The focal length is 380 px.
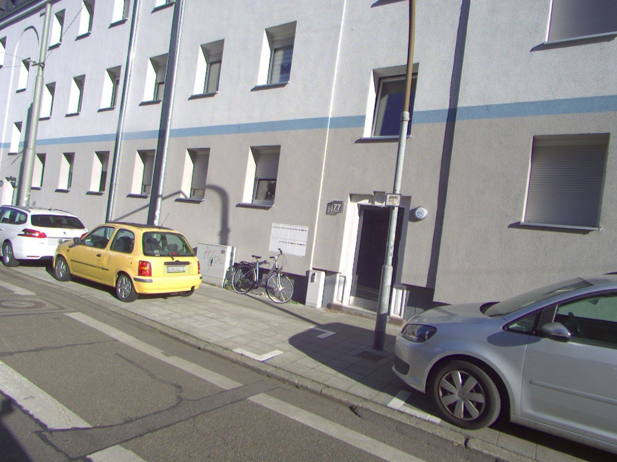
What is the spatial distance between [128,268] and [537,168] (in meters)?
7.58

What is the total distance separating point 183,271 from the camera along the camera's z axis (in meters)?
7.38

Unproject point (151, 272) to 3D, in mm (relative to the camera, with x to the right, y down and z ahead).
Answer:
(-2814, 717, 6705)

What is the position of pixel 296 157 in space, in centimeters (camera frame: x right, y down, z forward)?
(-30, -172, 929)

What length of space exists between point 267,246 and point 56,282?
185 inches

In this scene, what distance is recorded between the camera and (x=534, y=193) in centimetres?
698

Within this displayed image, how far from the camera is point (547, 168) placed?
22.7 feet

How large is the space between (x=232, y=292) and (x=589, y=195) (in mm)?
7451

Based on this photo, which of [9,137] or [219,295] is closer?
[219,295]

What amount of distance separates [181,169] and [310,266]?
213 inches

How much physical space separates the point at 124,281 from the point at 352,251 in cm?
471

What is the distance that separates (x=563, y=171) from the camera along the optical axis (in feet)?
22.2

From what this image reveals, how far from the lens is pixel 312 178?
29.5ft

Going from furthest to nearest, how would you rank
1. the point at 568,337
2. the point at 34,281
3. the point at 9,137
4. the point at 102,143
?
the point at 9,137
the point at 102,143
the point at 34,281
the point at 568,337

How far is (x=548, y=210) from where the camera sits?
6.83m

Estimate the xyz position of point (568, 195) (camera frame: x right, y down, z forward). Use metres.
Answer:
(4.44, -0.59, 6.71)

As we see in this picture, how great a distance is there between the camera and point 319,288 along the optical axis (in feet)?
28.1

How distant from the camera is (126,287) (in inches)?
268

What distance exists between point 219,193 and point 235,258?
191 centimetres

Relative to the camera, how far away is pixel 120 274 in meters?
7.07

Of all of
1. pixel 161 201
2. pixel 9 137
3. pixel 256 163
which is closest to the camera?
pixel 256 163
